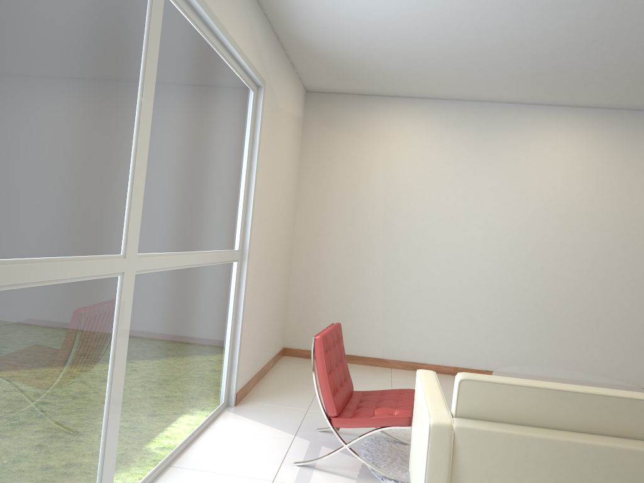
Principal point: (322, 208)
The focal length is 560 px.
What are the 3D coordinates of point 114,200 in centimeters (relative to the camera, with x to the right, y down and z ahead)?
(-91, -4, 244)

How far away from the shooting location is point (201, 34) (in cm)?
332

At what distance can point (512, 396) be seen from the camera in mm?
2258

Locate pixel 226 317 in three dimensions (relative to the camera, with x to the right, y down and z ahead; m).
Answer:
(-0.74, 0.85, 4.35)

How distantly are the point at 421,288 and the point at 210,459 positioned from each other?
11.8ft

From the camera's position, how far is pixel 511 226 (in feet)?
21.0

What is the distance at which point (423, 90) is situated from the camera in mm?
6324

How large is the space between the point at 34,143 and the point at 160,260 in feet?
3.92

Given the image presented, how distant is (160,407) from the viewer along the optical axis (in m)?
3.16

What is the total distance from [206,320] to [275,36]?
2576 millimetres

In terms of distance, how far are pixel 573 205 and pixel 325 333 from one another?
3988 mm

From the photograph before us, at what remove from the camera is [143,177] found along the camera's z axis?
2.67 m

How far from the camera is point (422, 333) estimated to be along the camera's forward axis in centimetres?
644

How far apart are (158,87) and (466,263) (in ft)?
15.0

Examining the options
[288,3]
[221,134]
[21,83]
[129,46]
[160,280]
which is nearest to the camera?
[21,83]

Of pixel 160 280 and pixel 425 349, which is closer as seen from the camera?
pixel 160 280

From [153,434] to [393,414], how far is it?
1448 mm

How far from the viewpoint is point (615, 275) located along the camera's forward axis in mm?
6234

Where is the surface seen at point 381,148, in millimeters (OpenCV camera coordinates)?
(708, -721, 6634)

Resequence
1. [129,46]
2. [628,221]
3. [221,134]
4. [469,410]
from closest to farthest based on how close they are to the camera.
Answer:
[469,410], [129,46], [221,134], [628,221]

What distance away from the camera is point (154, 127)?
2782 millimetres

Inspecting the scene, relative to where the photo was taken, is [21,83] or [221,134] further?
[221,134]

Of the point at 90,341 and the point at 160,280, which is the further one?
the point at 160,280
